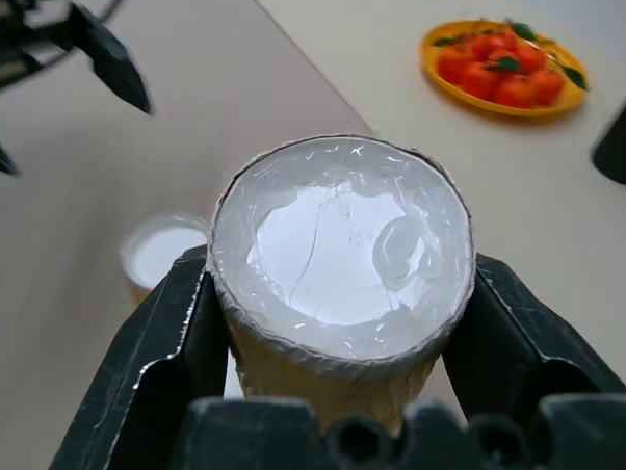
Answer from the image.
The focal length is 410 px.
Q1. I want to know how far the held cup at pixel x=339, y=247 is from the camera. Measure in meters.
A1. 0.080 m

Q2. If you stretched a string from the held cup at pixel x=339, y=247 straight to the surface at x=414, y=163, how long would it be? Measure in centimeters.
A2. 2.5 cm

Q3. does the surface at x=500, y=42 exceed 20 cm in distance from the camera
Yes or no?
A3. yes

